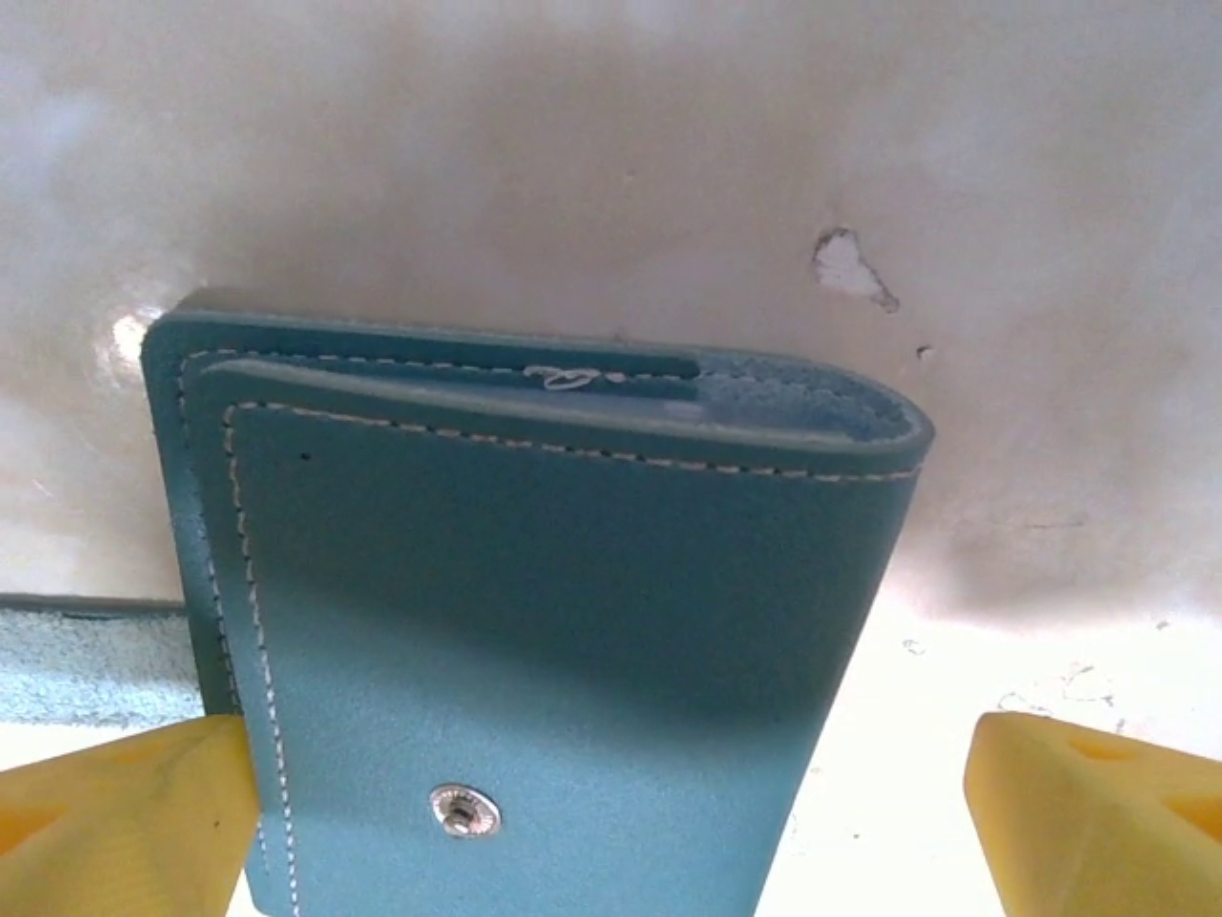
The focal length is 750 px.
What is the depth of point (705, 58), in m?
0.070
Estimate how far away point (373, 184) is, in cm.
7.3
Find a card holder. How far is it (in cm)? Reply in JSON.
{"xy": [554, 581], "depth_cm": 7.3}
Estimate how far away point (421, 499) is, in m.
0.069
